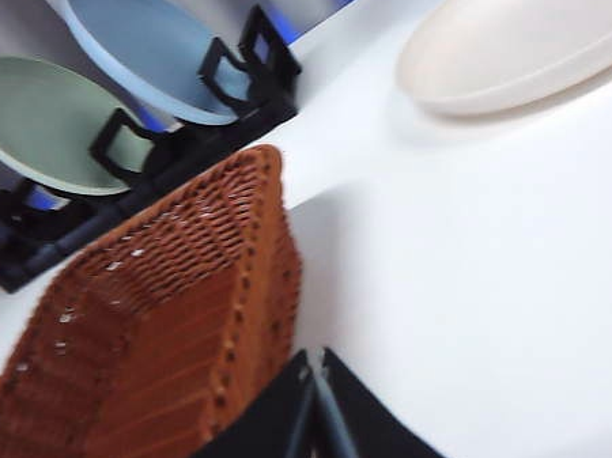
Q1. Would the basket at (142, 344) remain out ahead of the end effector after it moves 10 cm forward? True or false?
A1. true

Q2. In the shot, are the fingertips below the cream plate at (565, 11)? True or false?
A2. True.

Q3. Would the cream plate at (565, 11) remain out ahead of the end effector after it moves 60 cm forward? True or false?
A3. false

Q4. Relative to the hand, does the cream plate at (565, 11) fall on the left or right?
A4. For the cream plate at (565, 11), it's right.

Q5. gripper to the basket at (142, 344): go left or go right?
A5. Left, as far as I can tell.

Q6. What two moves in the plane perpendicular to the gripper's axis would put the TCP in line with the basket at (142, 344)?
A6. Move 11.4 cm to the left and 13.3 cm down.

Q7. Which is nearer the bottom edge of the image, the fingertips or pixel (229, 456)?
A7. Pixel (229, 456) is closer to the bottom edge than the fingertips.

